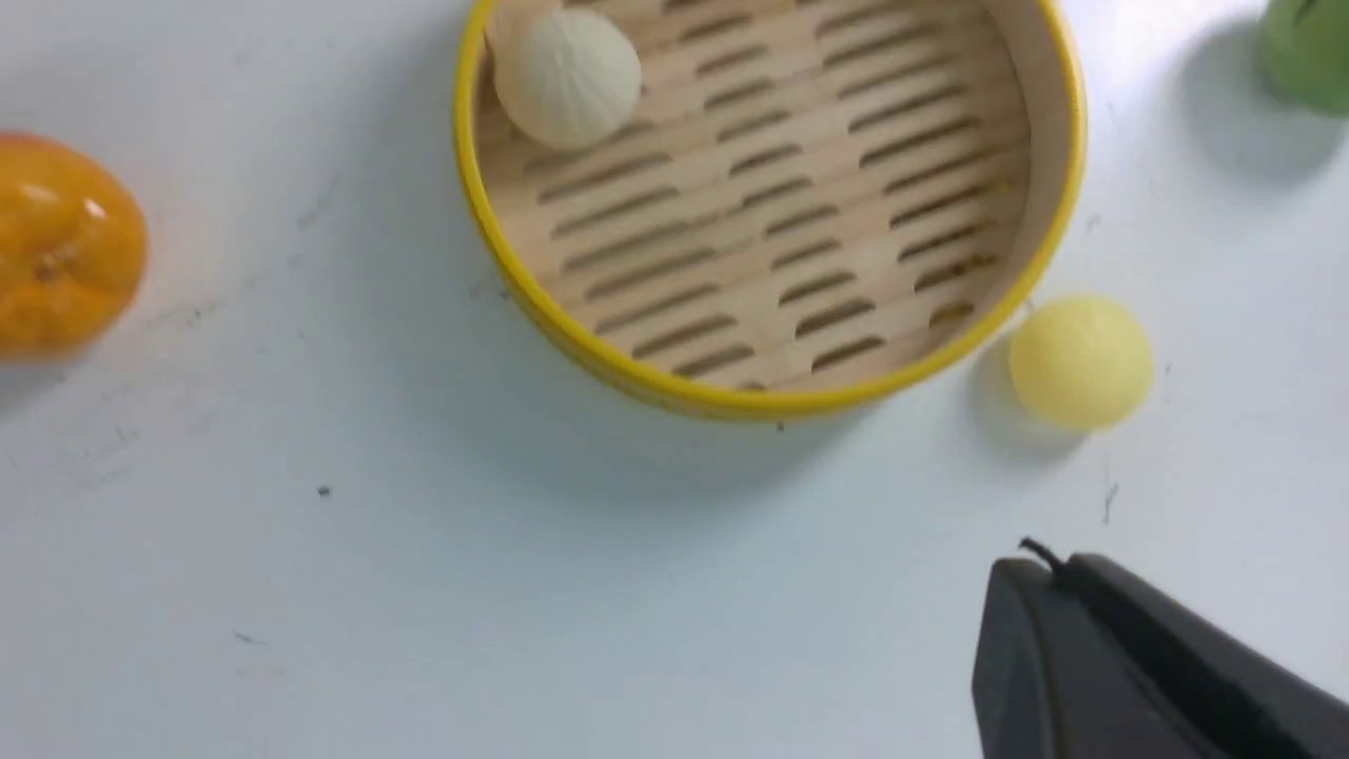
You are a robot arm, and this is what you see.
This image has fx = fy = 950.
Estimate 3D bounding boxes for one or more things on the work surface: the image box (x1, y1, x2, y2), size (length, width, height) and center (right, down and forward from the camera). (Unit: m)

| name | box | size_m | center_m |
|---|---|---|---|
| yellow round object | [1009, 296, 1153, 432] | [0.051, 0.048, 0.037] | [0.159, -0.005, 0.383] |

